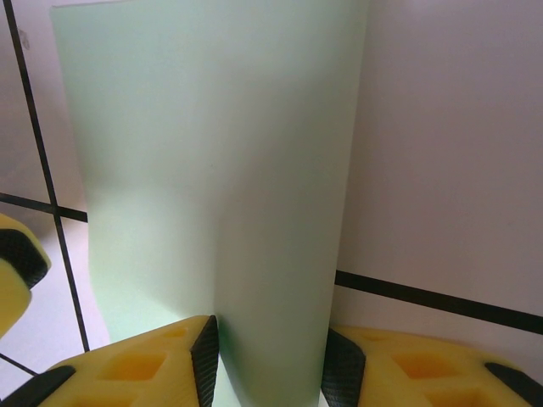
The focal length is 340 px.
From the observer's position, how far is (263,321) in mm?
80

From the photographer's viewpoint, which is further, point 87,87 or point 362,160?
point 87,87

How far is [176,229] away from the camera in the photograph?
86 mm

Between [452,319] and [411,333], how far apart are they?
1.0cm

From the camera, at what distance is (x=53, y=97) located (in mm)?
88

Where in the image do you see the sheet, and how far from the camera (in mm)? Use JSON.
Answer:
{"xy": [212, 170], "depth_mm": 74}

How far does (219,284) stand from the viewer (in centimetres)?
8.4

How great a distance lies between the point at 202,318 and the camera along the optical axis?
85mm

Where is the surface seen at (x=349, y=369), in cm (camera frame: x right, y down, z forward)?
(1.7, 3.6, 7.4)

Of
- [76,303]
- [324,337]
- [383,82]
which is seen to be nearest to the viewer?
[383,82]

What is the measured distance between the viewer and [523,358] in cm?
6.1

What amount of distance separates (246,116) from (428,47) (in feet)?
0.109

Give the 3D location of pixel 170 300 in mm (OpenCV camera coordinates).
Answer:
(-29, 27, 97)

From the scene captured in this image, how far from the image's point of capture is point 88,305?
0.122m

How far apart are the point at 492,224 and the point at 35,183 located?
12.4 cm

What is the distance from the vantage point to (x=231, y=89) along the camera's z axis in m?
0.065

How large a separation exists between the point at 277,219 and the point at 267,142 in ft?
0.051

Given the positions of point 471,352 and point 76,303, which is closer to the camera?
point 471,352
